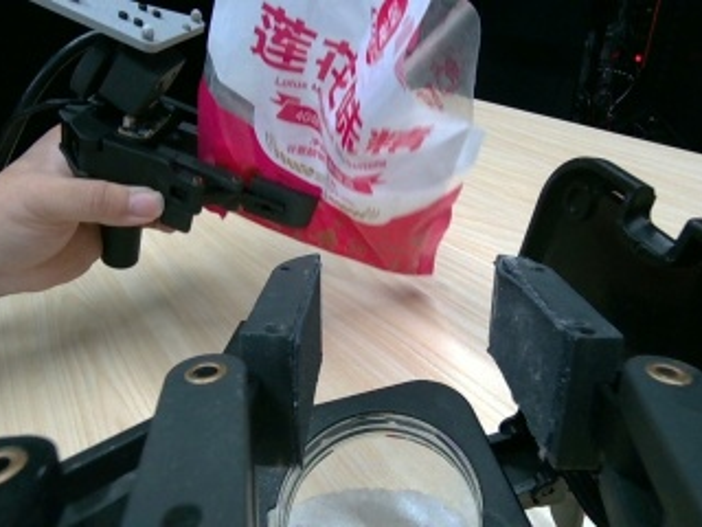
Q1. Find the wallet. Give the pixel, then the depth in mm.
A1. I can't spot any wallet.

Q2. Does the surface at (698, 47) or the surface at (187, 317) sit farther from the camera? Reply in plain English.
A2. Of the surface at (698, 47) and the surface at (187, 317), the one sitting further away is the surface at (698, 47).

